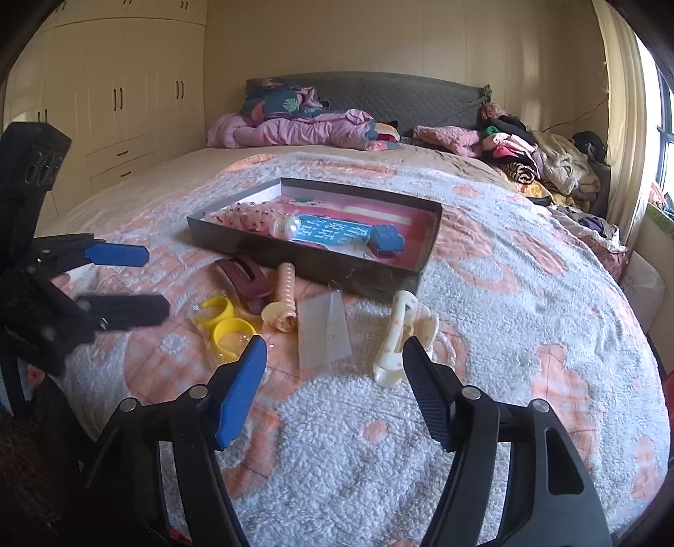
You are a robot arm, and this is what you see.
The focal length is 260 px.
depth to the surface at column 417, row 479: 11 centimeters
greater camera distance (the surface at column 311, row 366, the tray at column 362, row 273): The tray at column 362, row 273
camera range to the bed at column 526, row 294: 24 centimeters
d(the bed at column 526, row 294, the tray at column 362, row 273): 20 centimeters
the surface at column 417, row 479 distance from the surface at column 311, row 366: 11 centimeters
